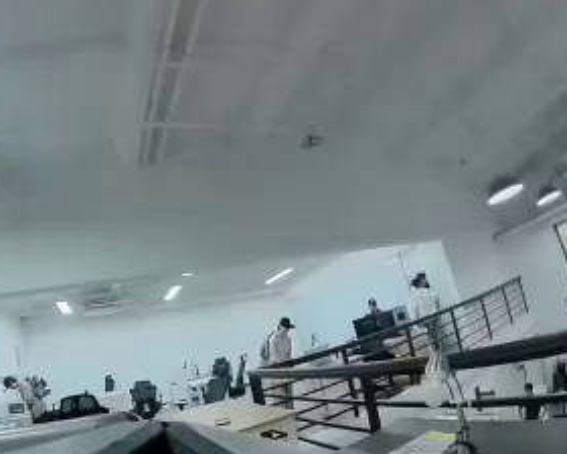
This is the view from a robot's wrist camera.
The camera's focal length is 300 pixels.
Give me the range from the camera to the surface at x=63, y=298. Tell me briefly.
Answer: From where the picture was taken, the surface at x=63, y=298 is about 439.8 centimeters away.
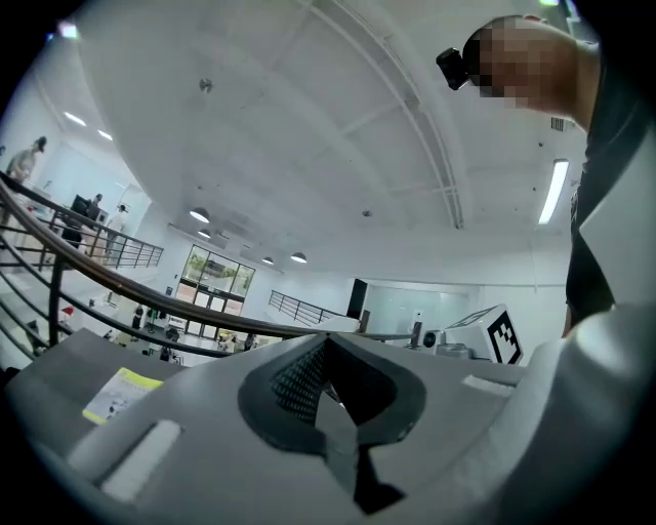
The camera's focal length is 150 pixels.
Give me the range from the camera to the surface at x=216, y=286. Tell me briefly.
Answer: From where the picture was taken, the surface at x=216, y=286 is about 660.7 centimeters away.
